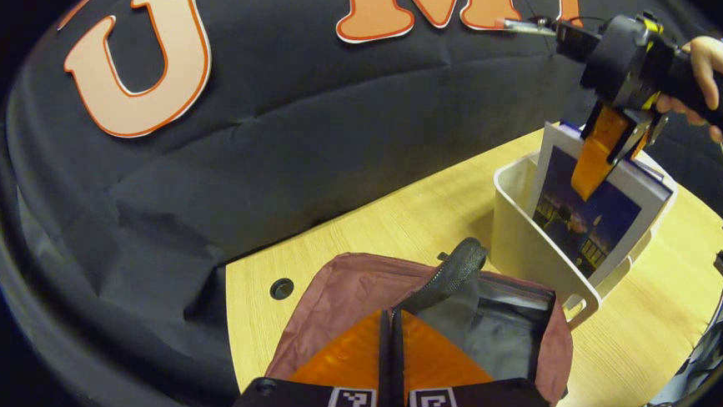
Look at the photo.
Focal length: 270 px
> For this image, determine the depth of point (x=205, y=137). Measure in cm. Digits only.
34.9
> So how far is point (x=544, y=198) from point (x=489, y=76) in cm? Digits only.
34.9
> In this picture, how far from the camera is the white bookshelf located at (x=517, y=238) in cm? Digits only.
32.8
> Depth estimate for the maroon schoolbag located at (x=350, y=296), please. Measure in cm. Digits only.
34.8
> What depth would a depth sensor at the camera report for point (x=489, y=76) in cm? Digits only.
45.5
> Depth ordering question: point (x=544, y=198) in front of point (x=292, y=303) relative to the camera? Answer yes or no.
yes
